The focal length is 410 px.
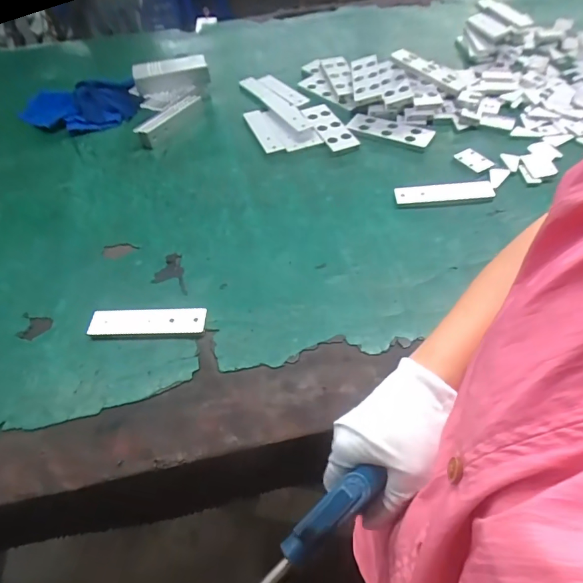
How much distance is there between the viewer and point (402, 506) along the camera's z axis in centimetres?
27.5

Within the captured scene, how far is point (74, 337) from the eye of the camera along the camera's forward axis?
553mm

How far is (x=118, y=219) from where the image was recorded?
0.683 meters

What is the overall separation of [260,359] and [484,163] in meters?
0.504

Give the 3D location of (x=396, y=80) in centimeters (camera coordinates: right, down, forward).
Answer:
(20.8, -41.7, 81.6)

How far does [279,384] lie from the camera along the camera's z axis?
1.621 ft

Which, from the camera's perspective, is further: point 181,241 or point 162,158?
point 162,158

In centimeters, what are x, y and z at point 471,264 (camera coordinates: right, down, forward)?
(26.0, -3.9, 59.7)

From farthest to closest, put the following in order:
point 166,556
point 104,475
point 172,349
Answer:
point 166,556 > point 172,349 > point 104,475

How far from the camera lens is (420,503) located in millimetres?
264

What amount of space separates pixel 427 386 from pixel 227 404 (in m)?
0.264

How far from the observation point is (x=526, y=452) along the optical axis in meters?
0.171

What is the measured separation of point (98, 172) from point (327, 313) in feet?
1.725

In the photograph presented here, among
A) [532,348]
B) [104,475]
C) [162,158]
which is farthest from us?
[162,158]

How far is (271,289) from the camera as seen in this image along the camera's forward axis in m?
0.592

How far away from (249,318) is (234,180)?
11.62 inches

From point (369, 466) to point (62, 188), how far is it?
0.720m

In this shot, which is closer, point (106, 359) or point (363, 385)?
point (363, 385)

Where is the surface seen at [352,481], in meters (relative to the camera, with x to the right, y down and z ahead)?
(0.039, 0.123, 0.268)

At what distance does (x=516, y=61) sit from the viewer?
2.836 feet

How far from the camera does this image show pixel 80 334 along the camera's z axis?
1.814 feet

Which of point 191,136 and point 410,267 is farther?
point 191,136

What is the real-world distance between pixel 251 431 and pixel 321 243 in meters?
0.302
